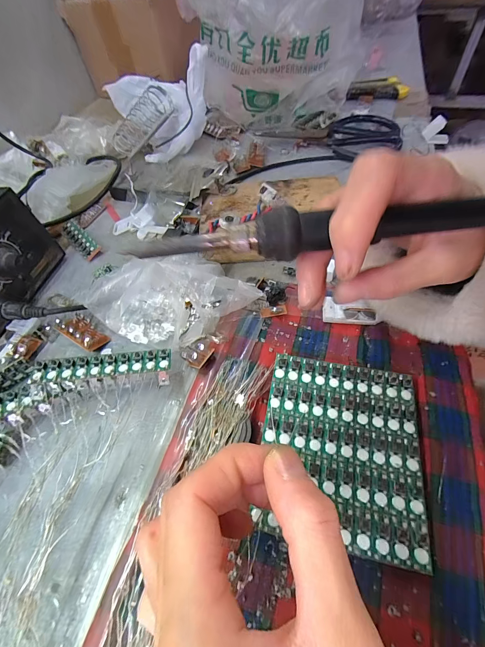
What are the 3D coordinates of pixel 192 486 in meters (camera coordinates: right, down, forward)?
(-0.017, 0.055, 0.103)

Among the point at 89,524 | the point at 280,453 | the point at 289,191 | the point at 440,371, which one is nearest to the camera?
the point at 280,453

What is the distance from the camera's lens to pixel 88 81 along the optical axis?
0.591m

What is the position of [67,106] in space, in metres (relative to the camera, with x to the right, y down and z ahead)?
(-0.332, -0.409, 0.581)

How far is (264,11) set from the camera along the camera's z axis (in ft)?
1.102

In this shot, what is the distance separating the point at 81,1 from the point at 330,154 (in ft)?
1.511

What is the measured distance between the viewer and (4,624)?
0.150m

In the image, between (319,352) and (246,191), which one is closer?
(319,352)

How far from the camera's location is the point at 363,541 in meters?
0.164

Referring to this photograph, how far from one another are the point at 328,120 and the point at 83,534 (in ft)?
1.787

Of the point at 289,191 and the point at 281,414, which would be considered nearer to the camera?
the point at 281,414

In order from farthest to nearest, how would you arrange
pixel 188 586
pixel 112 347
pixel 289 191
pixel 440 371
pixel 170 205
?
1. pixel 170 205
2. pixel 289 191
3. pixel 112 347
4. pixel 440 371
5. pixel 188 586

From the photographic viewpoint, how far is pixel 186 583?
0.084 meters

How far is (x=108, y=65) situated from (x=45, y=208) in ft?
1.282

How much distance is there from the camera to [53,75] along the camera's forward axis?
1.805ft

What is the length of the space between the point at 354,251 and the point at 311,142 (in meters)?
0.391

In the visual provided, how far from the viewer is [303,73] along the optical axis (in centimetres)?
37.9

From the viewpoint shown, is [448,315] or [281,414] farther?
[281,414]

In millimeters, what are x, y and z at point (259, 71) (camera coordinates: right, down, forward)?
(21, -312, 380)

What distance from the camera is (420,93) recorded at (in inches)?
20.42

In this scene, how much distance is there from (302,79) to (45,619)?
55.2 cm

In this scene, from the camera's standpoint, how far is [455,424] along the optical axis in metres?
0.204

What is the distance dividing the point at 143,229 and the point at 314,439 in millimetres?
279
